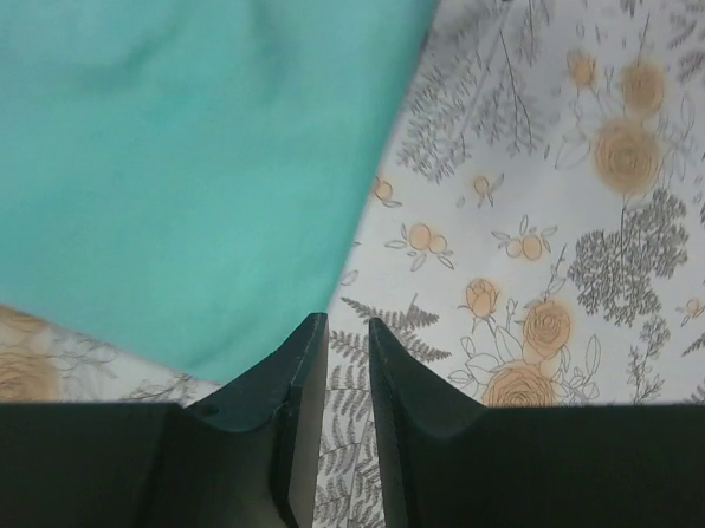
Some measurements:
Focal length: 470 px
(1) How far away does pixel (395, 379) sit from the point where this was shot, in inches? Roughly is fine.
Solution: 4
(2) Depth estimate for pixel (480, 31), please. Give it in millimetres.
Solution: 245
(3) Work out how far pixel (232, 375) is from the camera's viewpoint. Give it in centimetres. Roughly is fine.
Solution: 20
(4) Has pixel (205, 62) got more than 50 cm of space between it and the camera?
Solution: no
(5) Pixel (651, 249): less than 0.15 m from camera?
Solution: no
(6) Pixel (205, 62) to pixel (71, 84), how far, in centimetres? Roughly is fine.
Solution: 6
